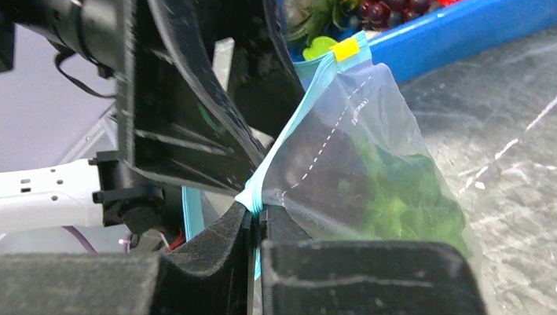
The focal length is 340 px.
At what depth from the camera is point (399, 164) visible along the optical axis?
205 mm

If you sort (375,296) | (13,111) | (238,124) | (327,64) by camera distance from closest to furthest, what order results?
(375,296), (238,124), (327,64), (13,111)

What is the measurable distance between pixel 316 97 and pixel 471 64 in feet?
1.10

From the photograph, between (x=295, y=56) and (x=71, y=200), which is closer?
(x=71, y=200)

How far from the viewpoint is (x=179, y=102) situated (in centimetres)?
15.8

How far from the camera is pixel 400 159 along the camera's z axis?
20.6 cm

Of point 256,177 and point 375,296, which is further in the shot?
point 256,177

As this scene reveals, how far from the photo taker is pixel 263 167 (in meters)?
0.13

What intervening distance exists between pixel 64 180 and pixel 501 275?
44.5cm

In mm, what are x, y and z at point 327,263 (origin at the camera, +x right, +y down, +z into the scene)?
(5, 10, 33)

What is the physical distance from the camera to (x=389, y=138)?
0.20 metres

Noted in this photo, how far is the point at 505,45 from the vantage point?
39.9cm

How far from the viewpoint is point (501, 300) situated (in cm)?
32.2

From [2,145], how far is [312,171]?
651 millimetres

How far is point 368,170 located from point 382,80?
0.05 meters

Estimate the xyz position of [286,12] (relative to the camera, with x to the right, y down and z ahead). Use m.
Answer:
(0.011, -0.209, 0.490)

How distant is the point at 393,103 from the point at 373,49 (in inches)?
5.66

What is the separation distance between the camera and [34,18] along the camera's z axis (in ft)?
0.61

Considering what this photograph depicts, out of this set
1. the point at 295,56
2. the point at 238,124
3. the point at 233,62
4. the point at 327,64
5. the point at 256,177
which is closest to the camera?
the point at 256,177

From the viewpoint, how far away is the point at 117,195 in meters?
0.36

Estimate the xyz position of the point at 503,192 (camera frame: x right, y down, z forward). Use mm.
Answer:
(231, 35, 351)

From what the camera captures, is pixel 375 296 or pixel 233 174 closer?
pixel 375 296
